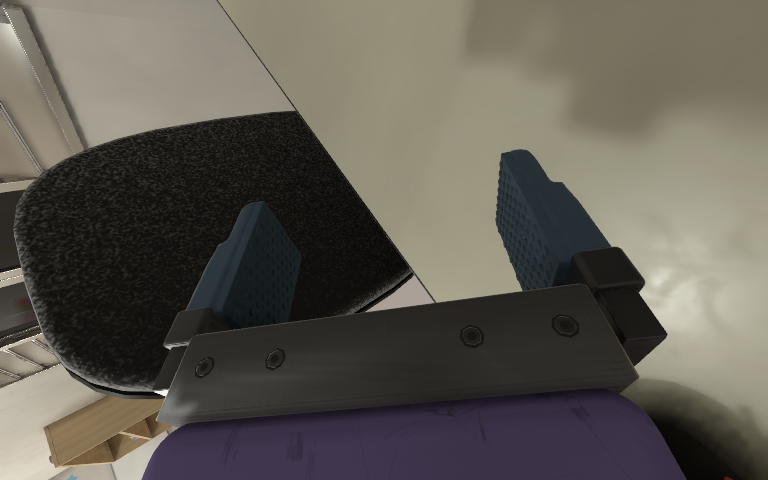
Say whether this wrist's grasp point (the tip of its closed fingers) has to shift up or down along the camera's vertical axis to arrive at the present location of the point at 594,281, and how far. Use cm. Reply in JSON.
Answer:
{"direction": "down", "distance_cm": 2.2}

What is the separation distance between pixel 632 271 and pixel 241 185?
0.49 metres

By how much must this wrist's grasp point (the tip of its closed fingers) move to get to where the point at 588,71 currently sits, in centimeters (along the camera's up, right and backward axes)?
(9.2, 12.6, -5.4)

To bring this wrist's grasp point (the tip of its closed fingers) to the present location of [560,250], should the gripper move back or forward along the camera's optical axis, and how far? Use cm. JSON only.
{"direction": "back", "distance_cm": 5.4}

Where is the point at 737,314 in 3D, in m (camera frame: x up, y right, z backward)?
(-0.043, 0.203, -0.171)

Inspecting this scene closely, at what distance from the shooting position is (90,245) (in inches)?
13.77

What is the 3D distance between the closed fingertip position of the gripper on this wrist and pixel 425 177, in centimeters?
18.4

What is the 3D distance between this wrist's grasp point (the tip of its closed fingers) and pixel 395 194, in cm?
21.5

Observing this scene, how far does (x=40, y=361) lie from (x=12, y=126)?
1231 millimetres

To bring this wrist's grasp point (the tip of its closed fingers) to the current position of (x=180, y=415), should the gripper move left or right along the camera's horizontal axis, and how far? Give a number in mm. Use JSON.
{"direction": "left", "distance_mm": 44}

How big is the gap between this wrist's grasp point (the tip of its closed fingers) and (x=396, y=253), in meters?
0.35

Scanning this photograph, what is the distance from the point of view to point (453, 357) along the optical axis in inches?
2.30

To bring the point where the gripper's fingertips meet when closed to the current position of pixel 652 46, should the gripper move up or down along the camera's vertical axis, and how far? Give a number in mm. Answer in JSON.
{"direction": "up", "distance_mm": 93}

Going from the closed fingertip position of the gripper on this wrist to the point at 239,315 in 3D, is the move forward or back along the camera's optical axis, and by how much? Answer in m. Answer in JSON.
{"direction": "back", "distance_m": 0.035}

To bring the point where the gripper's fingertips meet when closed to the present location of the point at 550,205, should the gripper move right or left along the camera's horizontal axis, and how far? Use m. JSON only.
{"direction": "right", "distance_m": 0.048}

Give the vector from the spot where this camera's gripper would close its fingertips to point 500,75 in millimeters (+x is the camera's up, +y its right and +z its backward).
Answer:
(110, 86, -91)

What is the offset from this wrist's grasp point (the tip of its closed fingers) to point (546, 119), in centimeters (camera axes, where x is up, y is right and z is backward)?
(7.3, 11.4, -7.8)

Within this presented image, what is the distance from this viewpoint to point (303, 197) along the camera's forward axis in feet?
1.60

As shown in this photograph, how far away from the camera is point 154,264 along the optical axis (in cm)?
36.0

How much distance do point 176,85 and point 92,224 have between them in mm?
475
